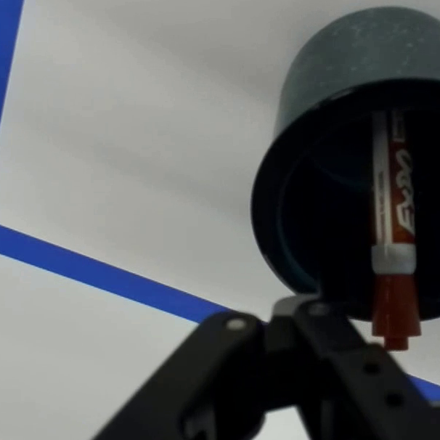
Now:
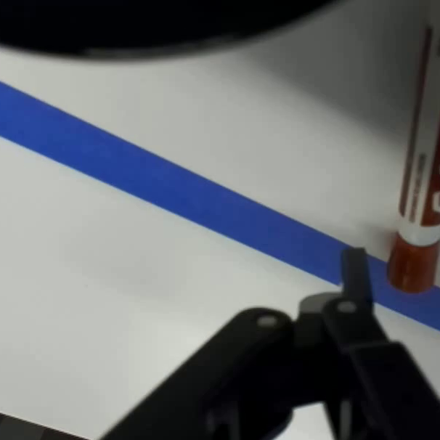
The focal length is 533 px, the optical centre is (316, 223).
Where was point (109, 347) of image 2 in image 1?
hidden
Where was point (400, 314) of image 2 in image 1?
hidden
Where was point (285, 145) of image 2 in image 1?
hidden
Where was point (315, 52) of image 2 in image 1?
hidden
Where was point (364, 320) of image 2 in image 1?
on the gripper
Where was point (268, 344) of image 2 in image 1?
on the gripper
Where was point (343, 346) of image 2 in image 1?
on the gripper
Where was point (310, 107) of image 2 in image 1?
hidden
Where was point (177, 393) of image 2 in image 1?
on the gripper
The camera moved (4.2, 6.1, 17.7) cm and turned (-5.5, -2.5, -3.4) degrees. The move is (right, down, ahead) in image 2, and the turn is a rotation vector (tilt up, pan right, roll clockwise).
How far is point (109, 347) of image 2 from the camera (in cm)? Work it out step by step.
Match in image 1: hidden, so can't triangulate
Depth by eye ≈ 27.1 cm
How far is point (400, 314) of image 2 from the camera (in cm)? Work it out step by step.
Match in image 1: hidden, so can't triangulate
Depth by eye ≈ 23.2 cm
